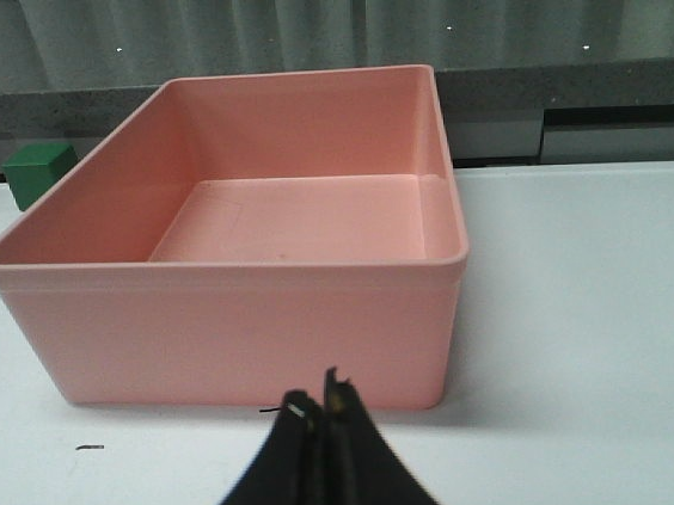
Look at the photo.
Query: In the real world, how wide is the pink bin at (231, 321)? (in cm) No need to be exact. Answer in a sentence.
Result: The breadth of the pink bin at (231, 321) is about 24 cm.
